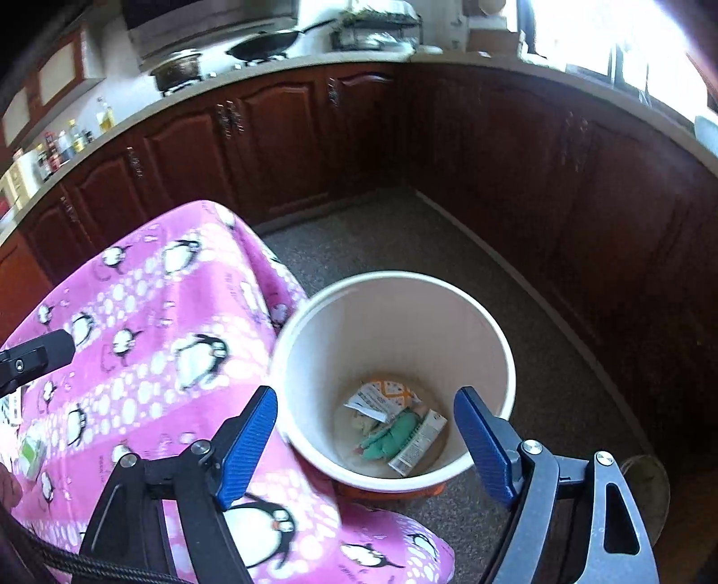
**Question:** In the actual world, the point at x=465, y=250 is how far from the point at x=548, y=319 in inches? Round it.
**Answer:** Roughly 18 inches.

**Question:** Report the depth value at the point at x=376, y=204. Use inches. Round it.
**Answer:** Roughly 54 inches.

**Question:** How much larger is the depth of the point at x=548, y=319 than that of the point at x=494, y=112 in inches? Round it.
**Answer:** Roughly 7 inches.

**Question:** Distance of the point at x=494, y=112 relative to the point at x=311, y=514 in inches? Round it.
**Answer:** Roughly 42 inches.

**Question:** What's the distance from my viewpoint to the point at x=311, y=514 in inches? Round it.
**Answer:** Roughly 6 inches.

**Question:** What is the depth value of the point at x=374, y=123 in inches? Round it.
**Answer:** Roughly 41 inches.

